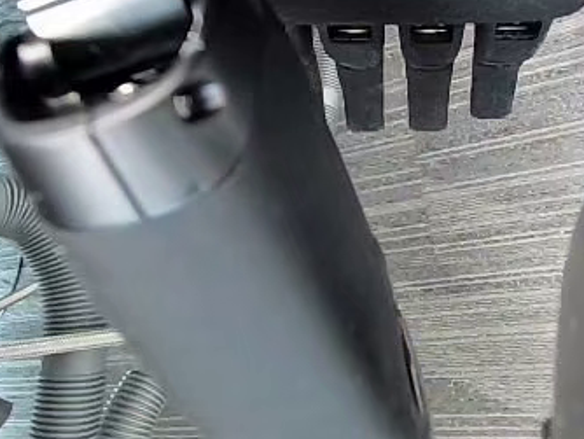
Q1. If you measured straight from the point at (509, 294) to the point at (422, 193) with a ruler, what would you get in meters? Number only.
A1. 0.169

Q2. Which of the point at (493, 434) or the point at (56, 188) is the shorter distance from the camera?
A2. point at (56, 188)

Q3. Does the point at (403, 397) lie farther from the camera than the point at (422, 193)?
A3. no

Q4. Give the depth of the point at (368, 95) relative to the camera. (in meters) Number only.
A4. 0.158

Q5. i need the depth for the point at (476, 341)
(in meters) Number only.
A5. 0.661

